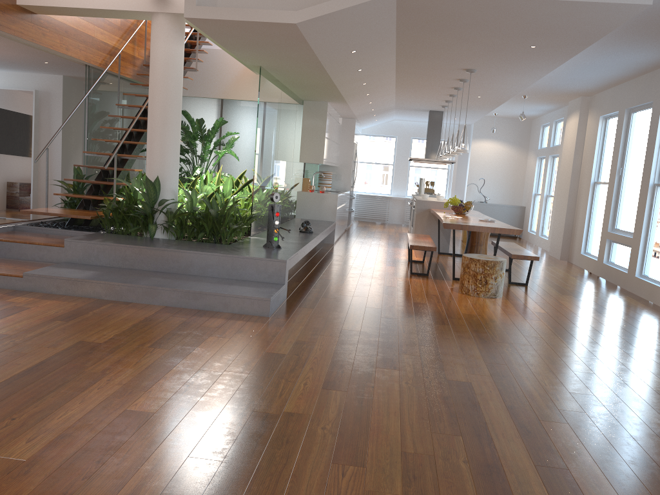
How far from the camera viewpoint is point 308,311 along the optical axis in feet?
15.8

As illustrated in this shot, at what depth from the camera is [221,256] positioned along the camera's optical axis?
5.14 metres

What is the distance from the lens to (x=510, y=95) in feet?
28.2

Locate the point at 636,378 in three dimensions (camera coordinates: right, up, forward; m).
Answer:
(2.01, -0.86, 3.74)

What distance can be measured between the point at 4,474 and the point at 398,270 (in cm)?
562

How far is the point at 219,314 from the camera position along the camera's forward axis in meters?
4.51

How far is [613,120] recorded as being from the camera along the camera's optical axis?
8479 mm

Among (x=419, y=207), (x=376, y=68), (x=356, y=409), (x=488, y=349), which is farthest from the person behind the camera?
(x=419, y=207)

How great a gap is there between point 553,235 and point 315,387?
812cm

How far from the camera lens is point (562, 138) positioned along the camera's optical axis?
10.6 meters

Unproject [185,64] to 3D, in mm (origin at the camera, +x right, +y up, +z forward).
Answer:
(-2180, 2776, 8652)

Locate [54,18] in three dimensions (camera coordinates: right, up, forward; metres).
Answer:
(-3.05, 2.53, 6.32)

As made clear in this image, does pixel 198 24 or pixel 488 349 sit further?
pixel 198 24

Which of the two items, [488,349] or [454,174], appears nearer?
[488,349]

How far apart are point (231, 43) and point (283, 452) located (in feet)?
13.1

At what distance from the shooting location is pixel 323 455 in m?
2.41

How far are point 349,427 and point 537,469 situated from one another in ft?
2.76

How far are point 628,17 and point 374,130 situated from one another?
32.4 ft

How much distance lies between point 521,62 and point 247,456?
543 cm

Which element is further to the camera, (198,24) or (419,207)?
(419,207)

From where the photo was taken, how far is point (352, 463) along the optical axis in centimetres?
236

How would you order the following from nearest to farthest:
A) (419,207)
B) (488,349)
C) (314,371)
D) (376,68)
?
1. (314,371)
2. (488,349)
3. (376,68)
4. (419,207)

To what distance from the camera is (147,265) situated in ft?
17.1
